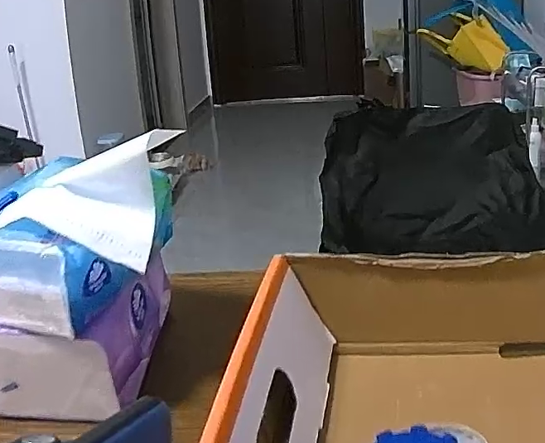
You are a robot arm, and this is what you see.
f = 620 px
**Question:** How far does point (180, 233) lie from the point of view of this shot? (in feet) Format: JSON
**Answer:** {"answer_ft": 8.4}

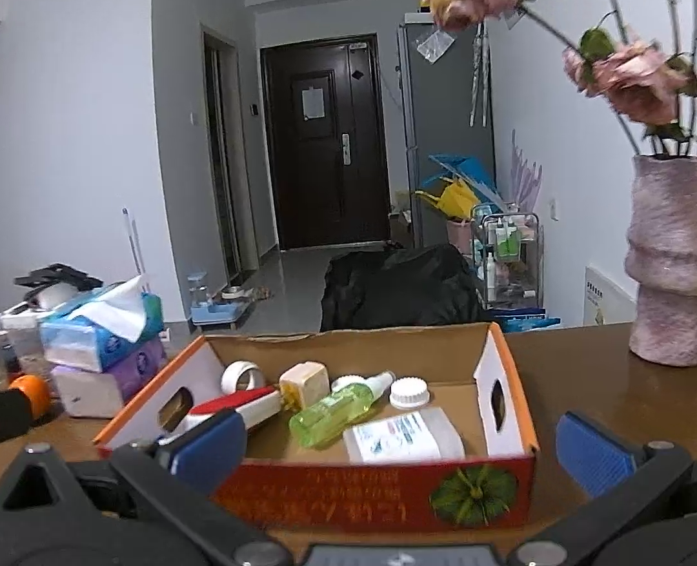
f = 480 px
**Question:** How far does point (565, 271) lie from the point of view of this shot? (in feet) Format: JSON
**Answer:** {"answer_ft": 5.5}

